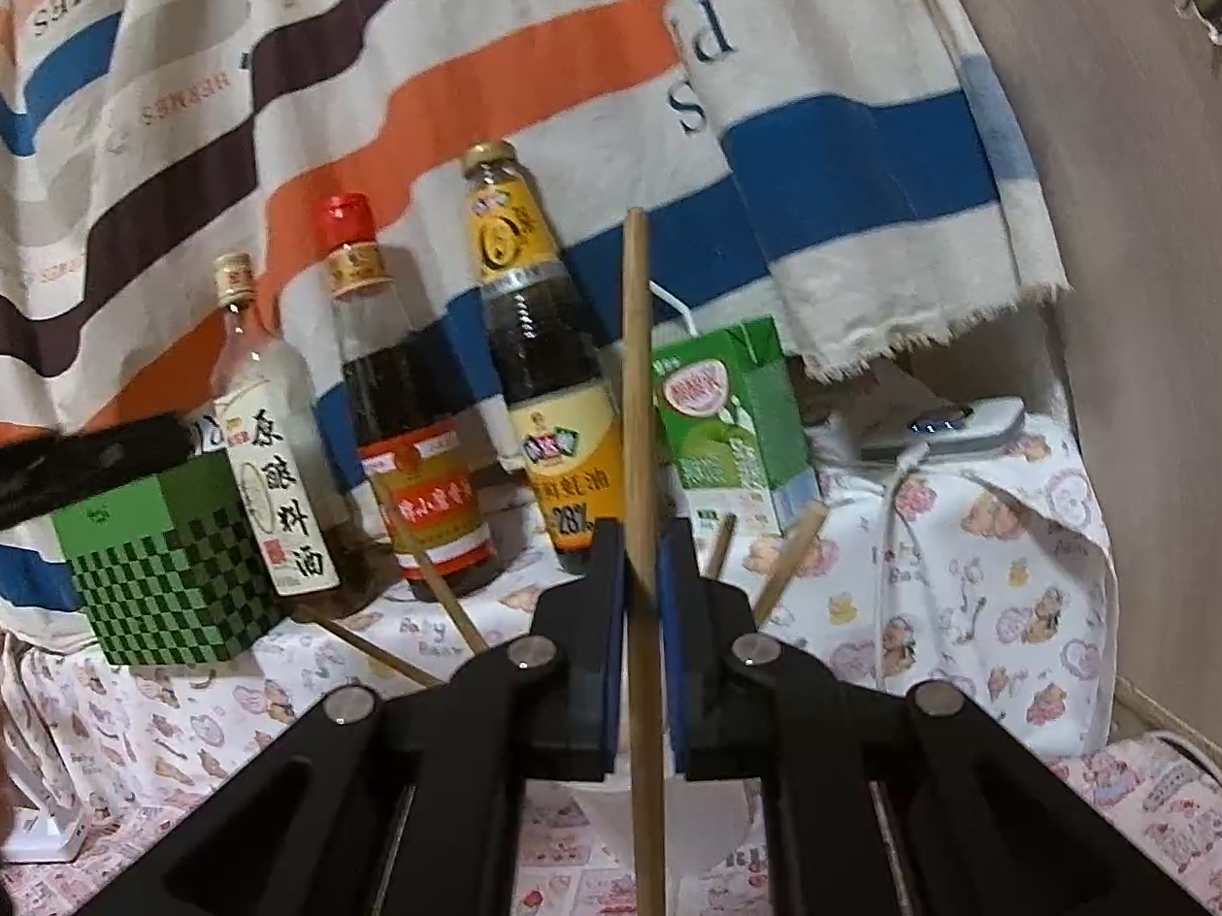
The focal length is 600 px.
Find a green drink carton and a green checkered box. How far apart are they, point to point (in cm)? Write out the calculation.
Green drink carton: pixel (727, 406), depth ≈ 28.9 cm
Green checkered box: pixel (166, 564), depth ≈ 27.4 cm
Difference across the image ≈ 35.7 cm
Depth difference = 28.9 - 27.4 = 1.5 cm
Total distance = √(difference across the image² + depth difference²) = √(35.7² + 1.5²) = 35.7 cm
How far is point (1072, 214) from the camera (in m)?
0.219
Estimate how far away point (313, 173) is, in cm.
34.6
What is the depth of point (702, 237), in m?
0.339
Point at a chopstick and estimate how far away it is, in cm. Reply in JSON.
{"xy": [645, 717], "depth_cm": 11.0}
